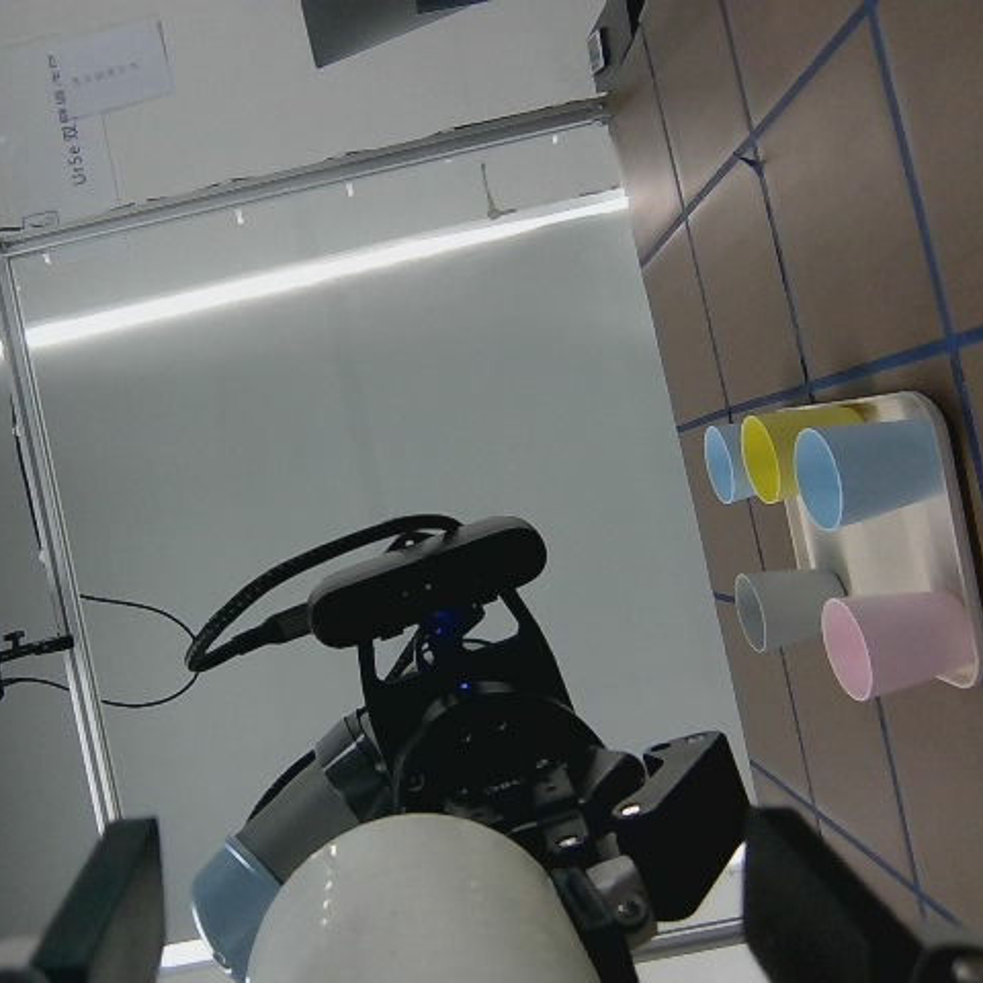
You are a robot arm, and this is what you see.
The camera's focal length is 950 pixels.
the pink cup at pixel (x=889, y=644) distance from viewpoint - 67.2 centimeters
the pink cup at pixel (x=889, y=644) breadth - 6.4 centimeters
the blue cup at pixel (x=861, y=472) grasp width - 6.5 centimeters
